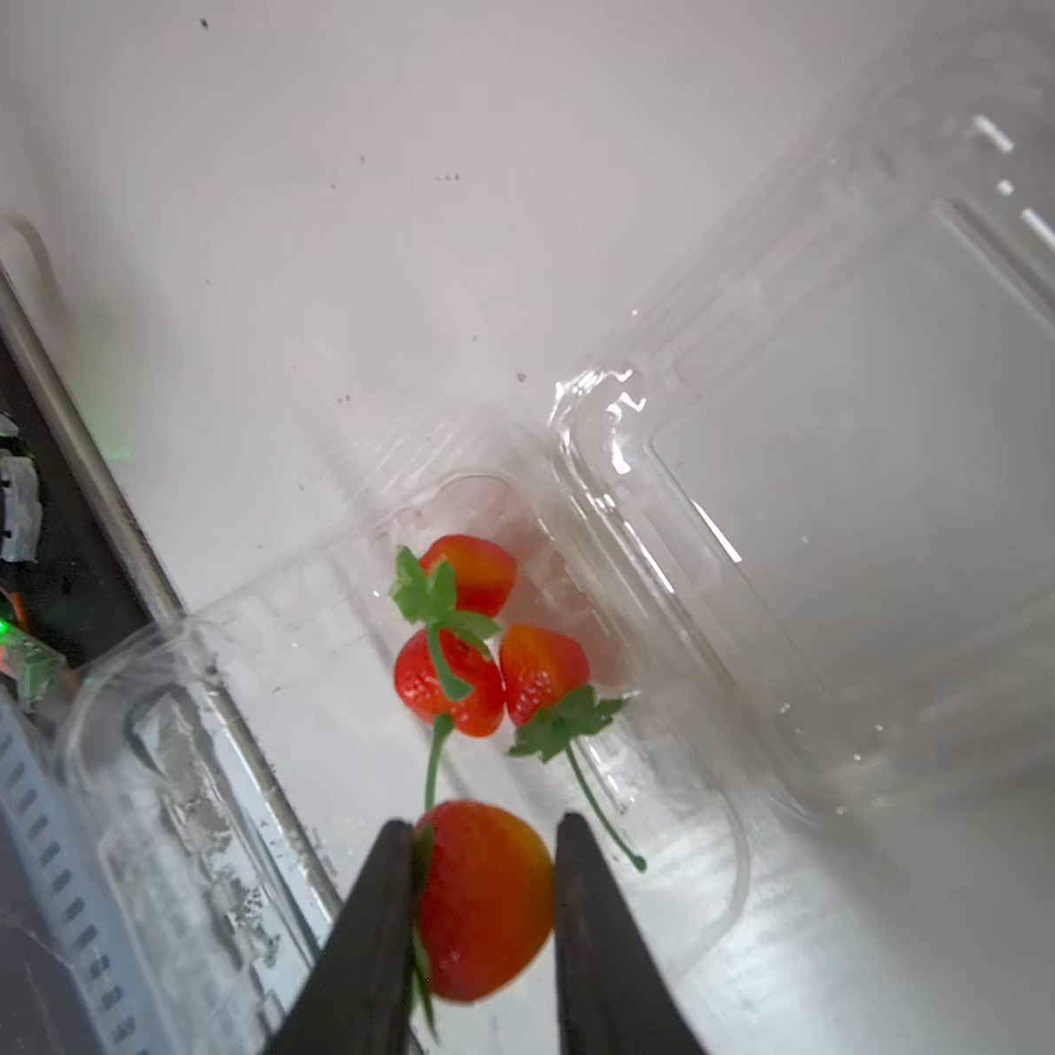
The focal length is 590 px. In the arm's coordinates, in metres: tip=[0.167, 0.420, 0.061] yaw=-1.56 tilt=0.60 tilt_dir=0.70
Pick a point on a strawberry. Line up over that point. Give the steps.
Strawberry: pixel (483, 904)
Going straight down, the gripper lands at: (464, 860)
Error right in the picture ≈ 0.008 m
Error up in the picture ≈ 0.002 m
Picture right, in the arm's axes = (cos(yaw), sin(yaw)) = (cos(-1.56), sin(-1.56)) = (0.011, -1.000)
Picture up, in the arm's axes = (-sin(yaw), cos(yaw)) = (1.000, 0.011)
Move = error right · picture right + error up · picture up = 0.008 · (0.011, -1.000) + 0.002 · (1.000, 0.011) = (0.002, -0.008) m
New position = tip + move = (0.167, 0.420) + (0.002, -0.008) = (0.169, 0.412) m
Length of the move = √(0.002² + (-0.008)²) = 0.008 m
Lined up before the move (within 0.02 m)? 0.008 < 0.02, so yes
